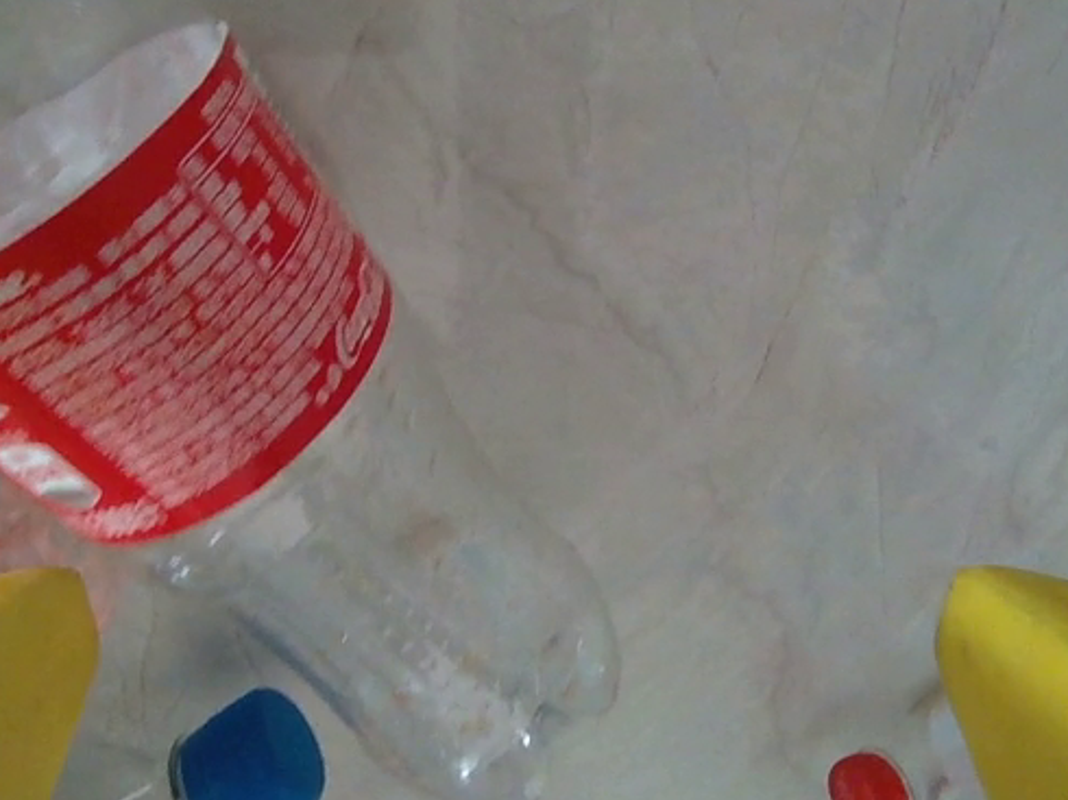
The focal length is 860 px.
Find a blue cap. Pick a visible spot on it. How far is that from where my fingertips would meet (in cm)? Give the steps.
Where the fingertips would meet: at (515, 611), depth ≈ 9.3 cm
Blue cap: at (249, 755), depth ≈ 19.0 cm
Ahead = object depth - fingertip depth = 19.0 - 9.3 = 9.7 cm
Right of the fingertips ≈ -5.9 cm
Down from the fingertips ≈ 6.9 cm
Distance = √(ahead² + right² + down²) = √(9.7² + (-5.9)² + 6.9²) = 13.3 cm
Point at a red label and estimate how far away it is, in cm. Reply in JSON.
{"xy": [153, 330], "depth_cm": 9.9}
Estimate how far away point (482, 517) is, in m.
0.225
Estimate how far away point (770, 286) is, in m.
0.220
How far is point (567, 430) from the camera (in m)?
0.220
